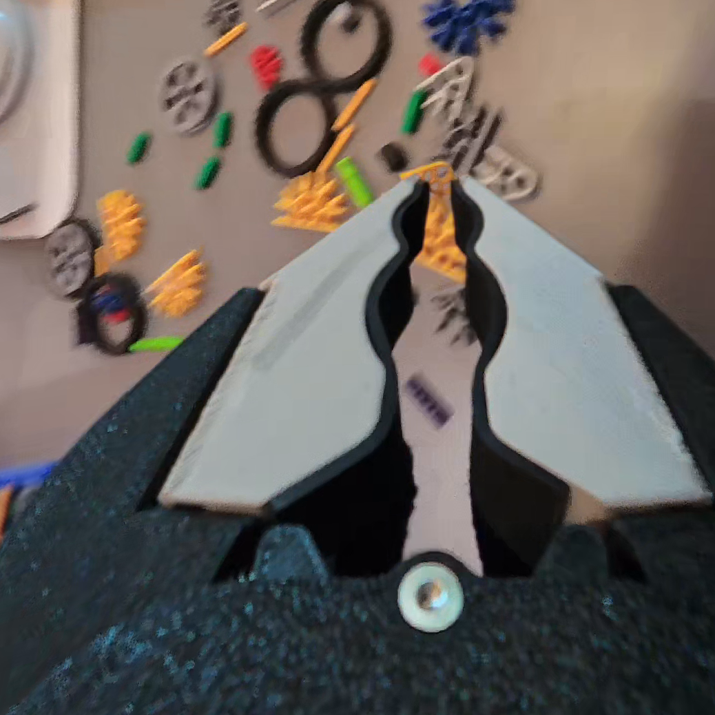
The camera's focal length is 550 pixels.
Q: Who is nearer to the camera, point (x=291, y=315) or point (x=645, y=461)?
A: point (x=645, y=461)
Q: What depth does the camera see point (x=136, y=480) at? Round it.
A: 7 centimeters
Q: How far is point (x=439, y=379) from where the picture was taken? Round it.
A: 23 centimeters
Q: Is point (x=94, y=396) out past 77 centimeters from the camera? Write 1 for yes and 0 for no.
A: 0
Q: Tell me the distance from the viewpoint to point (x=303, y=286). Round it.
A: 10 centimeters
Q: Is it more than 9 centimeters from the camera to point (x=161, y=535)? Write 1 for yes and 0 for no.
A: 0
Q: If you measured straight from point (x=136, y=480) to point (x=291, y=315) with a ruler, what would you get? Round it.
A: 3 centimeters
